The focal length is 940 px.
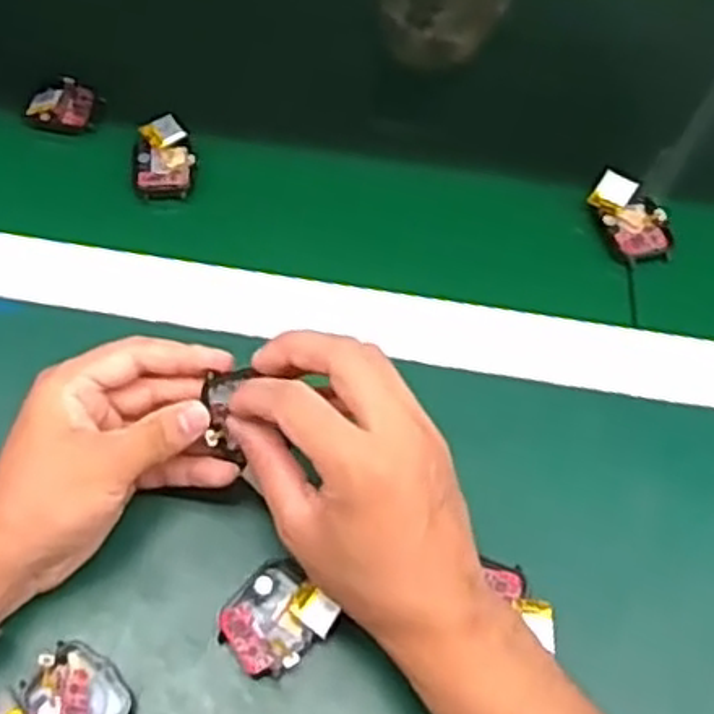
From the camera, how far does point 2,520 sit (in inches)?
15.17

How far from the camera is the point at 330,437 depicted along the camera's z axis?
37.2 cm

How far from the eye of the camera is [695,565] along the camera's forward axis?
0.494 metres

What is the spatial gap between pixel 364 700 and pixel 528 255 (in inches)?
10.82

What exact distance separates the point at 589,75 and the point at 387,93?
27.7 centimetres

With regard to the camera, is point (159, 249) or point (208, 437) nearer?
point (208, 437)

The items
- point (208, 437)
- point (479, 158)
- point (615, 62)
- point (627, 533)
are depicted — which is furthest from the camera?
point (479, 158)

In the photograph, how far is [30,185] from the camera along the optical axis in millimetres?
545

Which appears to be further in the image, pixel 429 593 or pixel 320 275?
pixel 320 275

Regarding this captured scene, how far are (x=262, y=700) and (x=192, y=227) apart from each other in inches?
10.78

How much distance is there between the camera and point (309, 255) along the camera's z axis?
59.0 centimetres

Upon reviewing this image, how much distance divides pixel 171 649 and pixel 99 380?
0.128 metres

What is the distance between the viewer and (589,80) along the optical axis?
1.231m

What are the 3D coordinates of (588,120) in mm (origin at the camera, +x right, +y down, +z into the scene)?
(300, -313, 1263)

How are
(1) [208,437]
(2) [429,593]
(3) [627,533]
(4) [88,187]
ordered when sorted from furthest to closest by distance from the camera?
(4) [88,187], (3) [627,533], (1) [208,437], (2) [429,593]

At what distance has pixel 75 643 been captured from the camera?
42.4 centimetres

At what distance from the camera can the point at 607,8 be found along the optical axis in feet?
3.839

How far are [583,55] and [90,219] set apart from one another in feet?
2.813

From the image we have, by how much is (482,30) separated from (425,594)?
3.340ft

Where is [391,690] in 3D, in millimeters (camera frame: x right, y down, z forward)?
(14, 147, 439)

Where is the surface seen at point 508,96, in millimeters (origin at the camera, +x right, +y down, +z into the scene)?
(203, -356, 1290)

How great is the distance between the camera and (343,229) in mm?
587

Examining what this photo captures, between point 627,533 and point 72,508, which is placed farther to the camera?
point 627,533
